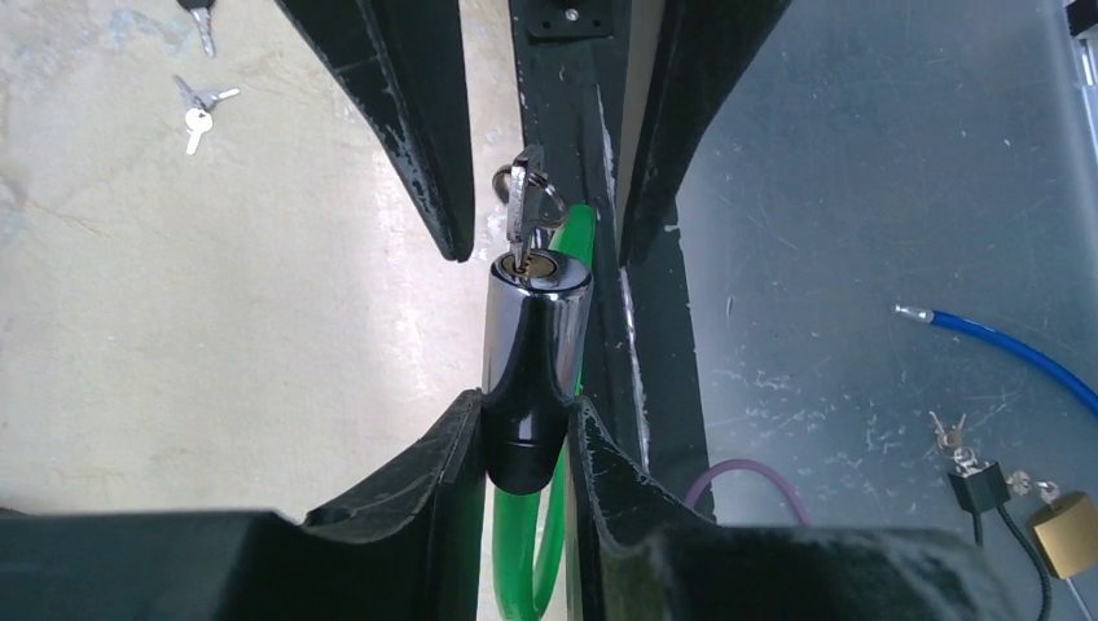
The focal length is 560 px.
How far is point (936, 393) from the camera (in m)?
0.445
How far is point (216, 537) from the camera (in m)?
0.033
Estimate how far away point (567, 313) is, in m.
0.110
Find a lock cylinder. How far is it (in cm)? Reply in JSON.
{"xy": [539, 291], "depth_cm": 10.8}
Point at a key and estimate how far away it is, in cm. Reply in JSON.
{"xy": [200, 122], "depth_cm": 39.8}
